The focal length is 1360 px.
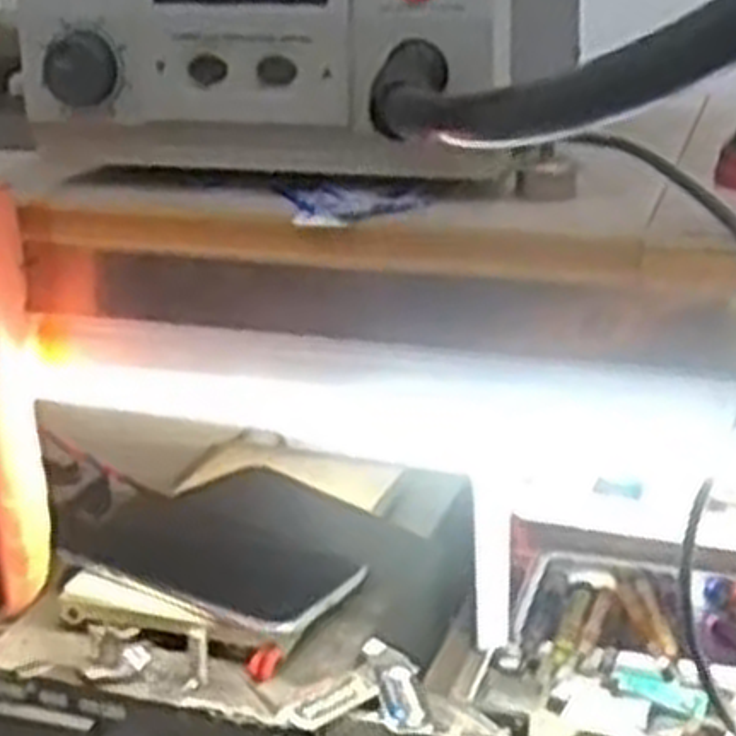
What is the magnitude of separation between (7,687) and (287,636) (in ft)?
0.416

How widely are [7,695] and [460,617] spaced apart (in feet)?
0.887

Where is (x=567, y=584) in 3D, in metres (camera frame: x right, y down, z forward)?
(0.118, 0.127, 0.817)

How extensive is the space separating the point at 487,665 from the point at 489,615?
2.6 centimetres

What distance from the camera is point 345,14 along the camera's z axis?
480 millimetres

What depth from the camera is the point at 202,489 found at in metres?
0.769

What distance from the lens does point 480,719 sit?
57.1 centimetres

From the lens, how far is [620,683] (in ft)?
2.398

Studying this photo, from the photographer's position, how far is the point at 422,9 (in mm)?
475

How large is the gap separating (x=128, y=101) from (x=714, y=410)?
0.371 metres

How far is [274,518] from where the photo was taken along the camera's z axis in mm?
754

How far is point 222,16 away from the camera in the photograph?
0.495 metres

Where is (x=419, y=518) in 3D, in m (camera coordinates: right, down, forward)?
(0.028, 0.081, 0.749)

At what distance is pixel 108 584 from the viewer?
0.634 m

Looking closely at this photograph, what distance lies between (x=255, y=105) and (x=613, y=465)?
32.8 centimetres

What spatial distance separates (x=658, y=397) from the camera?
0.726 metres

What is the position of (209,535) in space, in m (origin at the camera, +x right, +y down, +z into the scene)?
(-0.090, 0.094, 0.772)
